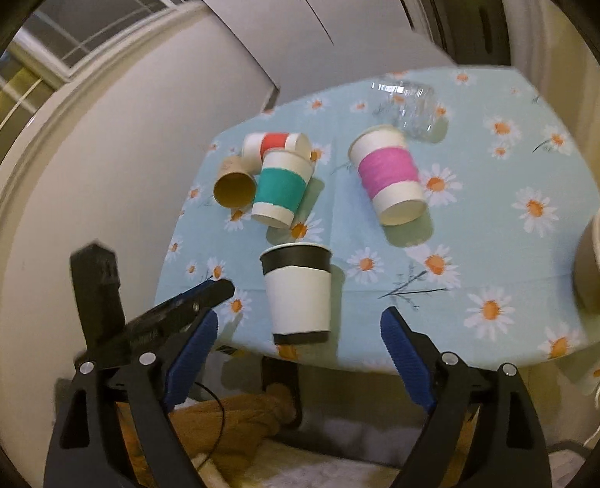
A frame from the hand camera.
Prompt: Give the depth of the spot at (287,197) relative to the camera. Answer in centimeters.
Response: Around 29 cm.

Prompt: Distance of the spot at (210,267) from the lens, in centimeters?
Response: Somewhere near 37 cm.

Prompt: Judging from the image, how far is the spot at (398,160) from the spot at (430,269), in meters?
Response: Just about 0.11 m.

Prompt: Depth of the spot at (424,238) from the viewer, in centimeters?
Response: Depth: 22 cm.

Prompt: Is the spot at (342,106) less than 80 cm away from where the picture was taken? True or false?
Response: True

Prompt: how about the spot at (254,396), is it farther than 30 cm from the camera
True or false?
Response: True

